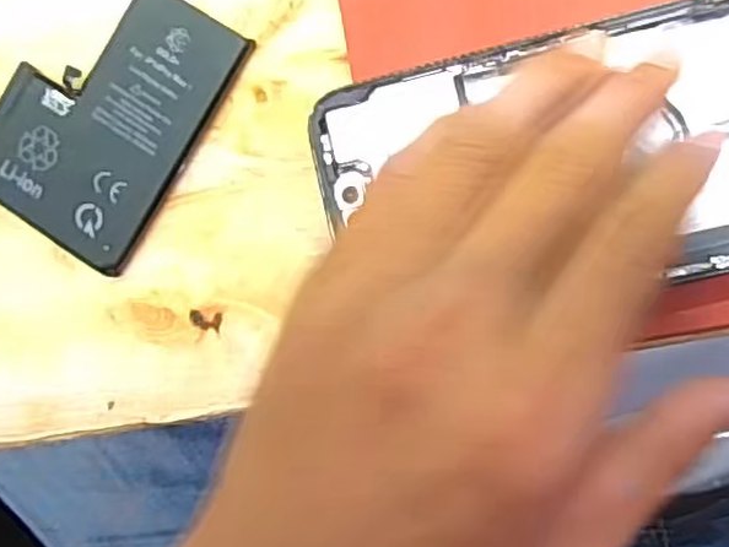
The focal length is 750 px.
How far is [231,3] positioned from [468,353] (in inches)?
6.43

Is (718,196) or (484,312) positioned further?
(718,196)

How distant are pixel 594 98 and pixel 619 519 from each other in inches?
3.69

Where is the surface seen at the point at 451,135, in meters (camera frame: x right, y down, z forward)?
(0.018, -0.029, 0.155)

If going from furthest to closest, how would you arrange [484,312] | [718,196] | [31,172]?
[31,172] > [718,196] > [484,312]

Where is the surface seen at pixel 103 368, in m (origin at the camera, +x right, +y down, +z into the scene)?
(-0.085, 0.031, 0.270)

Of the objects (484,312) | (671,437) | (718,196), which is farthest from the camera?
(718,196)

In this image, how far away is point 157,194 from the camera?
0.842 feet

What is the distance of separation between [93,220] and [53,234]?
1.5cm

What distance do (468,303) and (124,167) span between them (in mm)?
156

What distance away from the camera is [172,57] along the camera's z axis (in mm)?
247

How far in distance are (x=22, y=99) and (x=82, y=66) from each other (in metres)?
0.022

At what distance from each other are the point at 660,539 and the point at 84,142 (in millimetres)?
351

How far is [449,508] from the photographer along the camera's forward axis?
13.7 centimetres

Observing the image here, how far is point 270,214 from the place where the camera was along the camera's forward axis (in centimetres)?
25.1

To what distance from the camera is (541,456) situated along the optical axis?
0.132m

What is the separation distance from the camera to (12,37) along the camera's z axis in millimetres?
269

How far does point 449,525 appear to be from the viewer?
13.9cm

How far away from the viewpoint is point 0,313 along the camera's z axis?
282 millimetres

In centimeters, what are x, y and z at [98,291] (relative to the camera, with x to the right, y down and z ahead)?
(-8.6, 0.5, 26.7)

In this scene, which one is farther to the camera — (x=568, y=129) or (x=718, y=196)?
(x=718, y=196)

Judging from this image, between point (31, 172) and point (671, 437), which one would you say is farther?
point (31, 172)

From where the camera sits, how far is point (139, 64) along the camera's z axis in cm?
25.0
